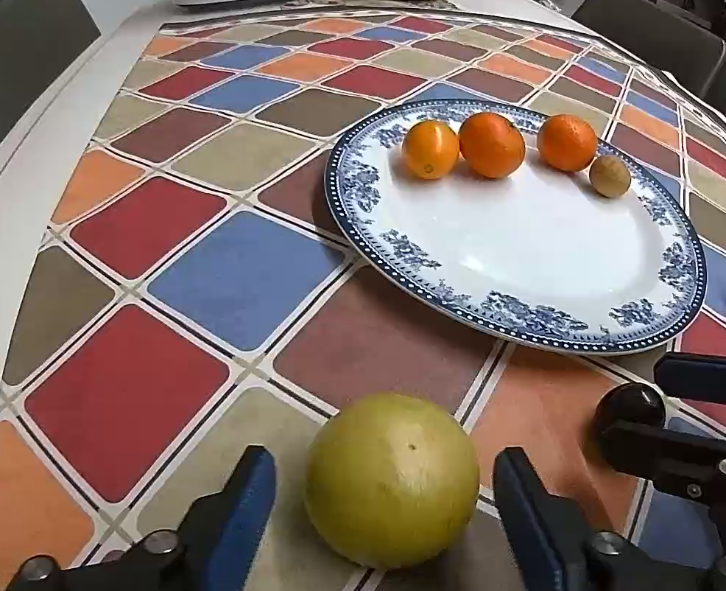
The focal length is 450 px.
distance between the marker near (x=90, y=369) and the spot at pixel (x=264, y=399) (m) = not in this picture
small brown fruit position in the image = (x=610, y=177)
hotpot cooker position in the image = not in frame
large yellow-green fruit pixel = (x=393, y=479)
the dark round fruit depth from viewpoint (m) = 0.133
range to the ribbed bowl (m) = can't see any ribbed bowl
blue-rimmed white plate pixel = (x=537, y=275)
